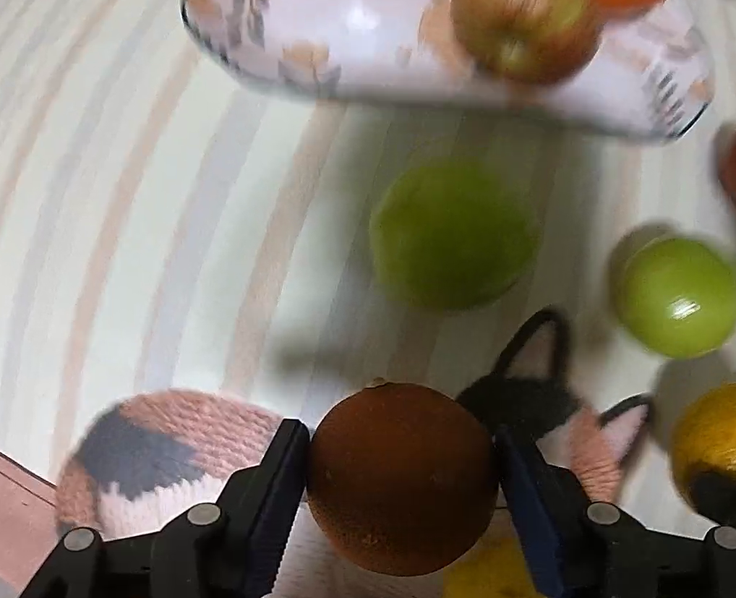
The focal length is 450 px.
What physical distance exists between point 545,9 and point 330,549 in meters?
0.25

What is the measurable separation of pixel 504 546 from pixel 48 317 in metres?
0.24

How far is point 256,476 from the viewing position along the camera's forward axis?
89mm

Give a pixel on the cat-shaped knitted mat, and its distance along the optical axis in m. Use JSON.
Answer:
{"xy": [157, 458], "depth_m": 0.182}

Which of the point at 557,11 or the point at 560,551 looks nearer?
the point at 560,551

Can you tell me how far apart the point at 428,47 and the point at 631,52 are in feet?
0.41

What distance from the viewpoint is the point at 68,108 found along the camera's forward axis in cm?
18.9

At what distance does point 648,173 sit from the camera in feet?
0.67

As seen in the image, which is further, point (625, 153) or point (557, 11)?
point (625, 153)

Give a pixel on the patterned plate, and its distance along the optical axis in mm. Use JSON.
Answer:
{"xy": [324, 31], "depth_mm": 191}

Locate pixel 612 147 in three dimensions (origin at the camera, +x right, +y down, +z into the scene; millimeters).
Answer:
(130, -83, 203)

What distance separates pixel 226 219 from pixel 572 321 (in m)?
0.17

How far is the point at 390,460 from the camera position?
0.335 feet

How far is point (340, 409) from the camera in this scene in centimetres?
11.5

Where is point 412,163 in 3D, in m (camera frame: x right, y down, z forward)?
(0.020, -0.062, 0.197)

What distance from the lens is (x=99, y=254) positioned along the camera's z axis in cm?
18.7

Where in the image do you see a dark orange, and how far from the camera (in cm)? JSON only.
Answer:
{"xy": [403, 475], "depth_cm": 10.0}

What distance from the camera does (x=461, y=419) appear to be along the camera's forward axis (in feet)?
0.37

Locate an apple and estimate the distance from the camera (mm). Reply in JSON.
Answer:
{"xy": [523, 13], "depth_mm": 133}

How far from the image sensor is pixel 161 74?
0.19m
